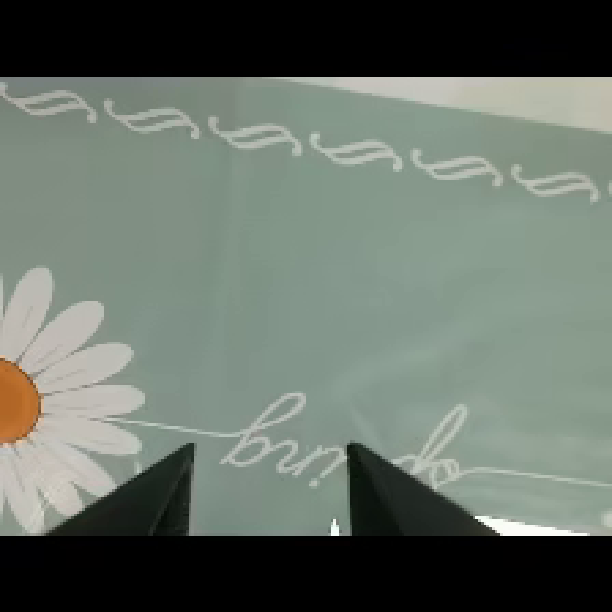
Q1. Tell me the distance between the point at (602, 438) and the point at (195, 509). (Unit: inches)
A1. 7.0

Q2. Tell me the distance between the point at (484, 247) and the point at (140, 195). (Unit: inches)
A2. 5.2

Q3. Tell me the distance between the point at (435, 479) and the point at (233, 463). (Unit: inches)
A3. 3.5

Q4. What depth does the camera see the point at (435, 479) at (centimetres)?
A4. 27.2

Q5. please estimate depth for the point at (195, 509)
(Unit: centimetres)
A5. 27.8

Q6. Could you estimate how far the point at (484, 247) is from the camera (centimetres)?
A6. 23.9

